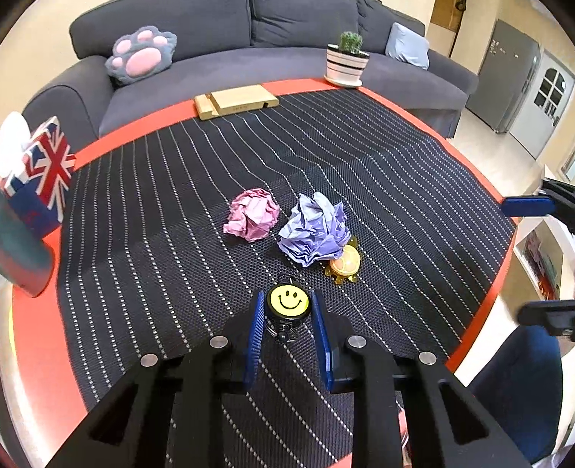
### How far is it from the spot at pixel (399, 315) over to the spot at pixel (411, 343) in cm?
2.6 centimeters

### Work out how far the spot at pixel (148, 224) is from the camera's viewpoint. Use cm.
18.9 centimeters

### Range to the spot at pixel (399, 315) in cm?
16.1 centimeters

